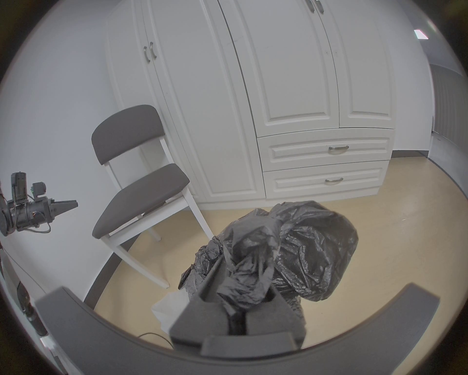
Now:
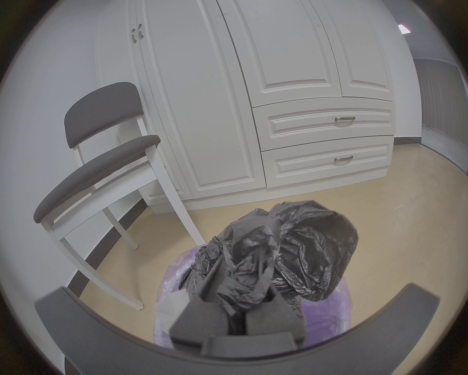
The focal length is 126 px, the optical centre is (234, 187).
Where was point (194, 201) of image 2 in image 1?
[207, 204]
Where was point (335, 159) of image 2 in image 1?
[326, 180]
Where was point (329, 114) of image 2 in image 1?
[324, 144]
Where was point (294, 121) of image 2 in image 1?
[291, 150]
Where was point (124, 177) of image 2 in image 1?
[167, 206]
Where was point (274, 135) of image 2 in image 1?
[273, 160]
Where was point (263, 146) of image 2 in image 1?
[264, 168]
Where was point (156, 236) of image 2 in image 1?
[176, 231]
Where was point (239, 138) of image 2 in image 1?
[246, 161]
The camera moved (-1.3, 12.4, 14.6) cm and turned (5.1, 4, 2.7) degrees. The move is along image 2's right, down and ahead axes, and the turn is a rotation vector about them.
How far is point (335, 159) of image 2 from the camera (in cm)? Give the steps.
Same point in image 1: (326, 180)
Lens distortion: too large to triangulate
Depth by eye ~ 47.9 cm
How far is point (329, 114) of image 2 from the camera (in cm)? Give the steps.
Same point in image 1: (324, 144)
Lens distortion: too large to triangulate
Depth by eye ~ 39.4 cm
